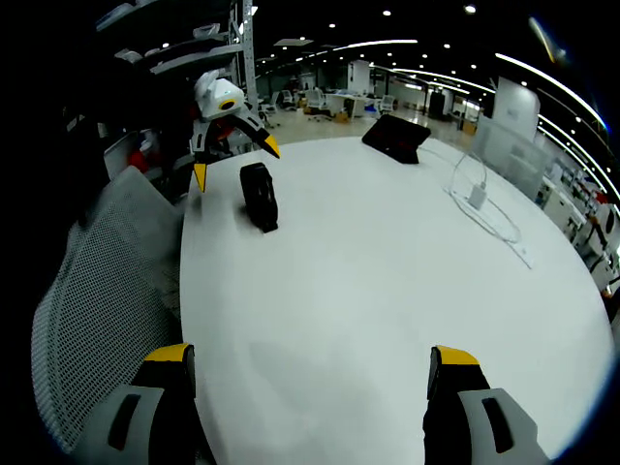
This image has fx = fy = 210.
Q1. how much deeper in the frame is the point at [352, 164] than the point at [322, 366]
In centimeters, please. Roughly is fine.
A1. 29 cm

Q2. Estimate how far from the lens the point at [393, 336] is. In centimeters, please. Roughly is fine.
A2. 19 cm

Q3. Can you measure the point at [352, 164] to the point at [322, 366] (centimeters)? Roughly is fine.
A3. 44 cm

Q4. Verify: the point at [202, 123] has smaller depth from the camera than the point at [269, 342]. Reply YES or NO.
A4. NO

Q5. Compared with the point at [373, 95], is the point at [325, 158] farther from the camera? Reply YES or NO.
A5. NO

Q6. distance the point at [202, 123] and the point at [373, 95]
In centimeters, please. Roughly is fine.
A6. 545 cm

